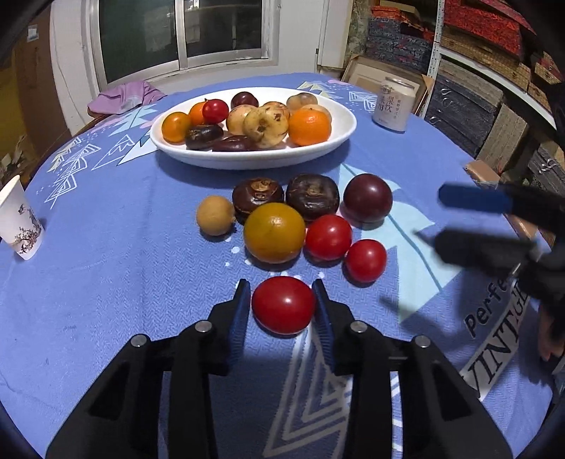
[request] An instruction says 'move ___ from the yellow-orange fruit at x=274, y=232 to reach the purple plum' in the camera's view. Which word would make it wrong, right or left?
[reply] left
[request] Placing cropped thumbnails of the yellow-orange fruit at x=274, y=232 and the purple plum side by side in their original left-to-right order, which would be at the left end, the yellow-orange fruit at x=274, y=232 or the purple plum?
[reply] the yellow-orange fruit
